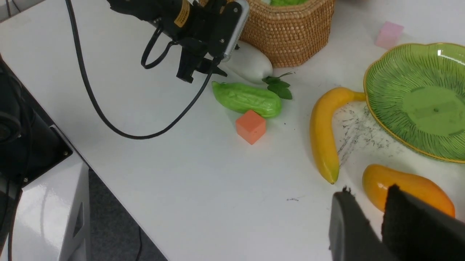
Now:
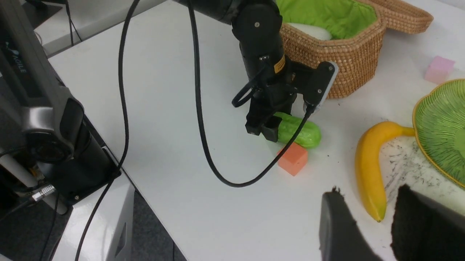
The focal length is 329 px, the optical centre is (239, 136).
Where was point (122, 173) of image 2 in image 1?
[73, 152]
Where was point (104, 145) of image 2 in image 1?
[52, 123]
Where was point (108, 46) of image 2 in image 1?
[50, 17]
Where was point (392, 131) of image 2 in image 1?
[344, 96]
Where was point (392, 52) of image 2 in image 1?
[345, 18]
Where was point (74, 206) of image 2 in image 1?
[23, 188]
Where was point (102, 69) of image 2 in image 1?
[45, 42]
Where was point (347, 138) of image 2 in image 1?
[303, 105]
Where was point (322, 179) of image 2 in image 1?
[280, 147]
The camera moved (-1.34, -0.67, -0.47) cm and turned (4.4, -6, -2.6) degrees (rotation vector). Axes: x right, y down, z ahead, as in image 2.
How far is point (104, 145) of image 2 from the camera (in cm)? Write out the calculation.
Match in image 1: (52, 123)
Lens distortion: small
Without the rotation = (52, 123) rotated by (-4.4, 6, 2.6) degrees = (95, 141)
Shift in x = 95 - 104 = -9 px, too small to triangulate
Depth: about 64.8 cm
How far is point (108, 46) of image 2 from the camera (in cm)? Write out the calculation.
Match in image 1: (50, 17)
Lens distortion: small
Without the rotation = (50, 17) rotated by (-4.4, 6, 2.6) degrees = (102, 43)
Shift in x = 102 - 108 = -6 px, too small to triangulate
Depth: about 86.1 cm
